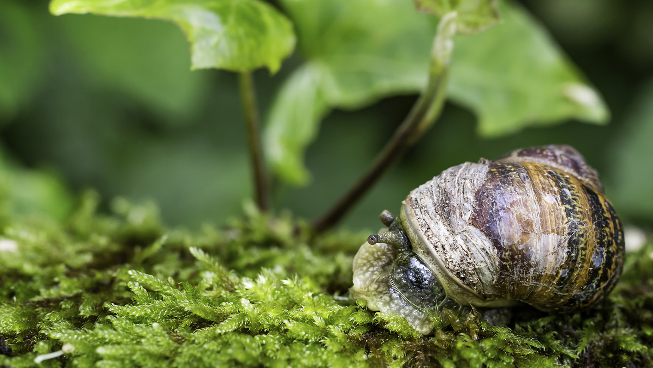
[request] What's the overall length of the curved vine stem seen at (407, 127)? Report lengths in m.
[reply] Around 0.041 meters, longest side.
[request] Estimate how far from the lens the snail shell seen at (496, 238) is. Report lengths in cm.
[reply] About 8.0 centimeters.
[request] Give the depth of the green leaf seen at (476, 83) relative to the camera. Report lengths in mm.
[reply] 123 millimeters from the camera.
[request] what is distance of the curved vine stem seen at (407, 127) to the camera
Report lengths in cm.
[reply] 10.2 centimeters, roughly.
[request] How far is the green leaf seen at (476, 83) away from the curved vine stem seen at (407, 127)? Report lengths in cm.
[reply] Straight line: 2.7 centimeters.
